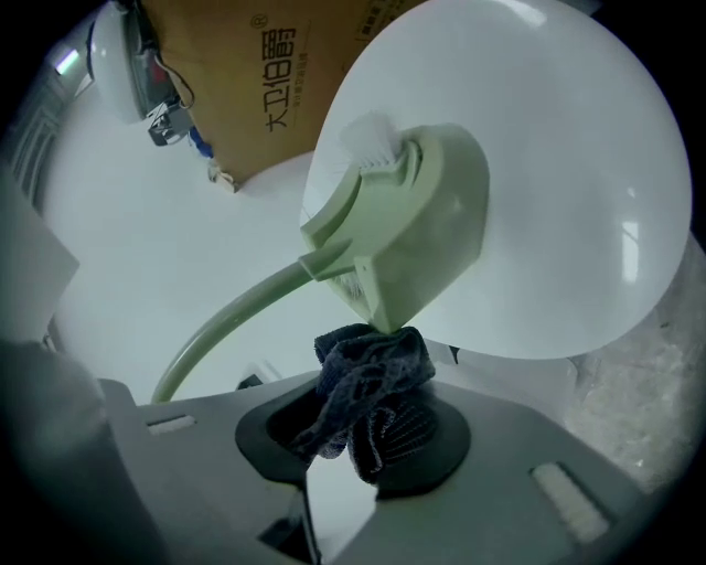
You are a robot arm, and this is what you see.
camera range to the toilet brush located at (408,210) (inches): 2.9
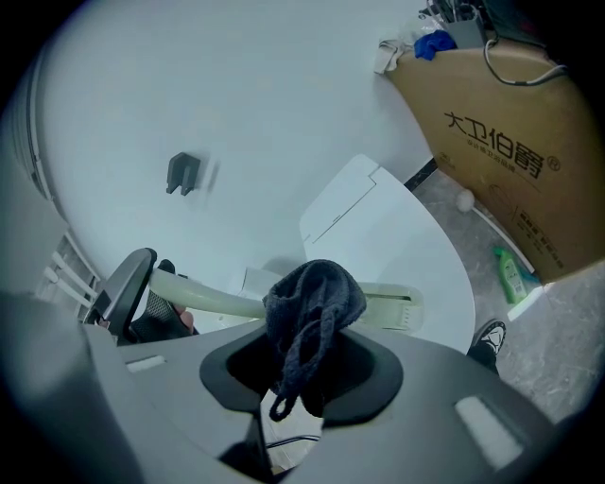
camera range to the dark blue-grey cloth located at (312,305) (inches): 3.3
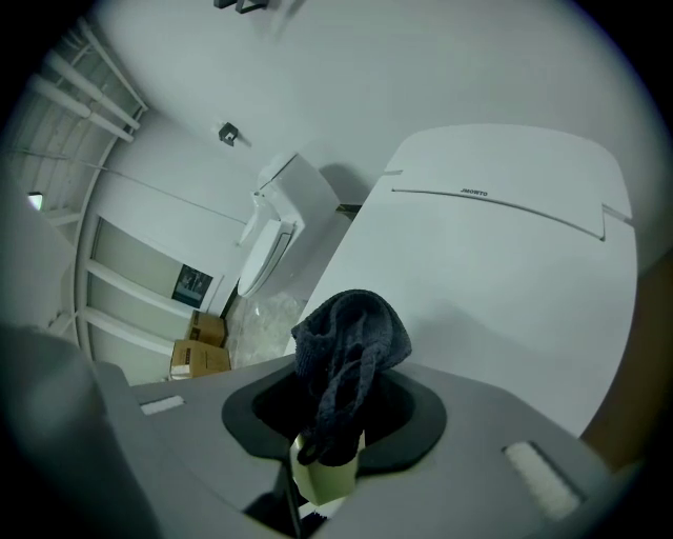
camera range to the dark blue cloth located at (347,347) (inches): 3.2
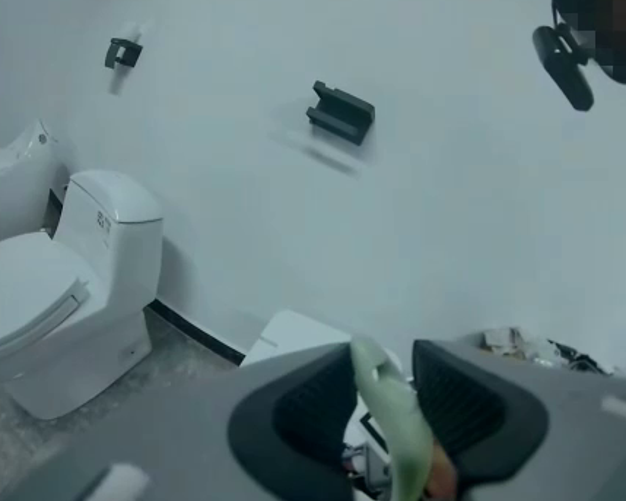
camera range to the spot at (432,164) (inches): 21.0
